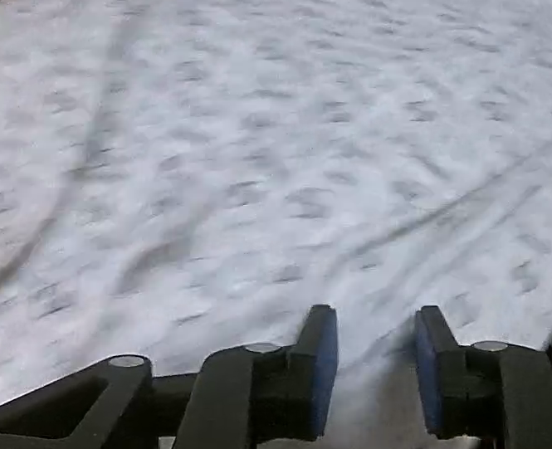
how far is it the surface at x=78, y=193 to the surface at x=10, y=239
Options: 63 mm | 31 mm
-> 31 mm
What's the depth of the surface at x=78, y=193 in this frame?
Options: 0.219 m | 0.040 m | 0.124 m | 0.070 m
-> 0.219 m
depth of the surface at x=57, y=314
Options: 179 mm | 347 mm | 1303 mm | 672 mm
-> 179 mm
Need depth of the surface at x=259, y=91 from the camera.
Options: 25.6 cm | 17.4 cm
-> 25.6 cm
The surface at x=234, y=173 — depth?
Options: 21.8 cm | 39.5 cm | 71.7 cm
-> 21.8 cm
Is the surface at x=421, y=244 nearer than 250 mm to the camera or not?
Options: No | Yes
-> Yes
